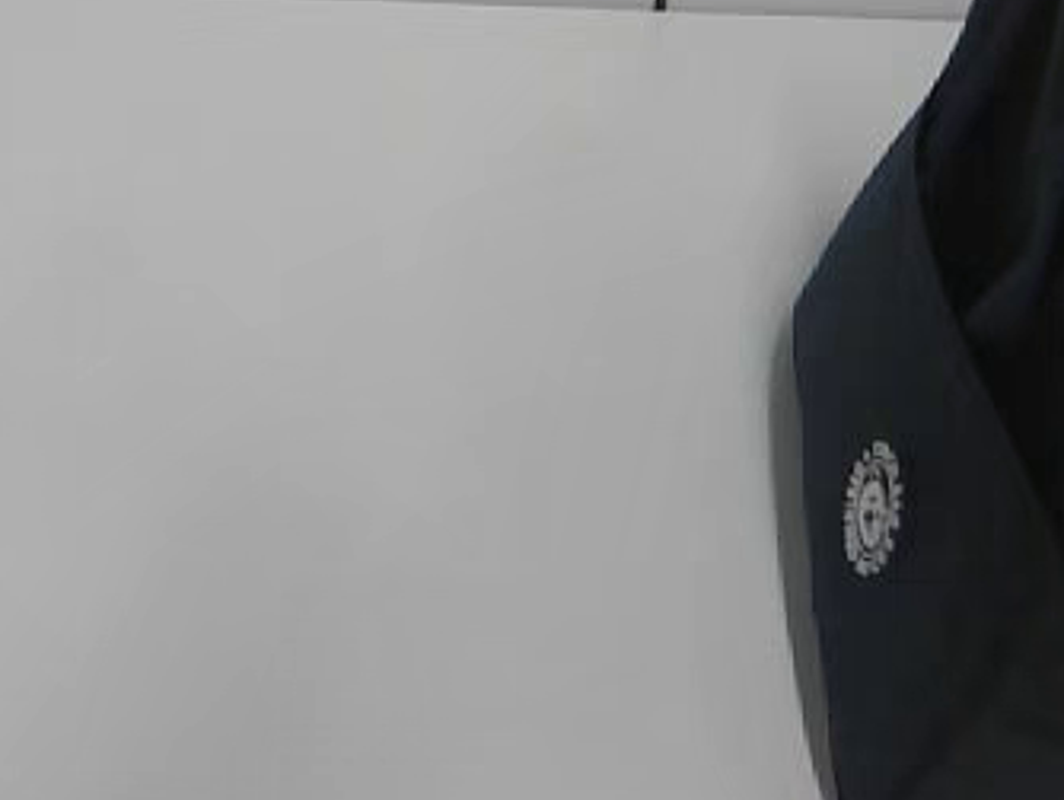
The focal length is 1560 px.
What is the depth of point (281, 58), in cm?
61.5
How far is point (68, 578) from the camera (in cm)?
43.8
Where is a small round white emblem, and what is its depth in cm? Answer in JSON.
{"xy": [877, 473], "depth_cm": 40.5}
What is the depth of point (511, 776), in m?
0.398
